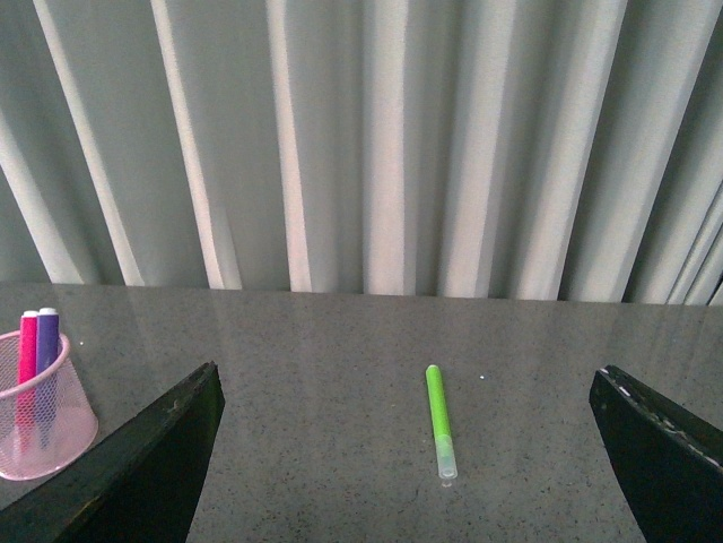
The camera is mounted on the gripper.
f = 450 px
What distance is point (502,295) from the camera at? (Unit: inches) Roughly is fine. 27 in
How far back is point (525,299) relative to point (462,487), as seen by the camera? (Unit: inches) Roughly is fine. 11 in
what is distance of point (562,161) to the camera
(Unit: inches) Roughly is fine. 21 in
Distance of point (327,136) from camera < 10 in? no
